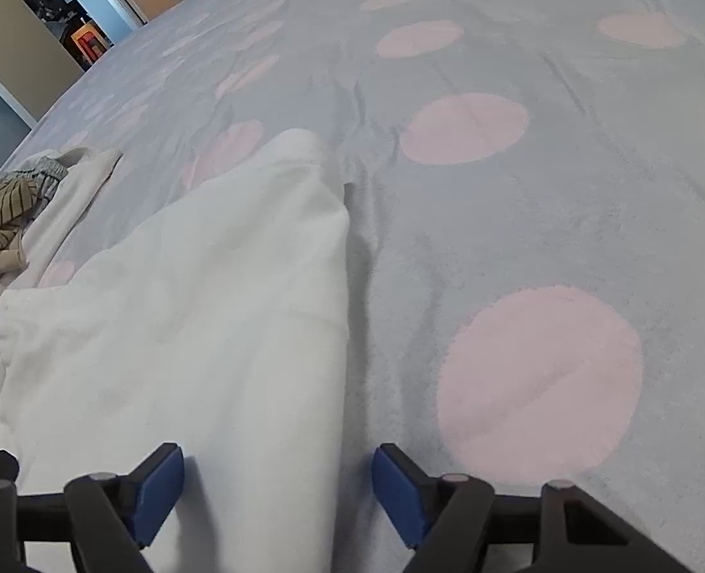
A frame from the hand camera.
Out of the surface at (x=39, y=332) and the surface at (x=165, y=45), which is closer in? That's the surface at (x=39, y=332).
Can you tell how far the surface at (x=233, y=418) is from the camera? Roughly 0.146 m from the viewpoint.
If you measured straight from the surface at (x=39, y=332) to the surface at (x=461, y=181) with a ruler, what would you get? Just about 0.234 m.
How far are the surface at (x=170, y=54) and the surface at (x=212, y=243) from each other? Straight line: 0.666 m.
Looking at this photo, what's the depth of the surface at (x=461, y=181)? Roughly 0.216 m.
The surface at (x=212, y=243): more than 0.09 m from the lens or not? yes
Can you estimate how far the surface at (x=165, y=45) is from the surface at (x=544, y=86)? Estimated: 0.788 m.
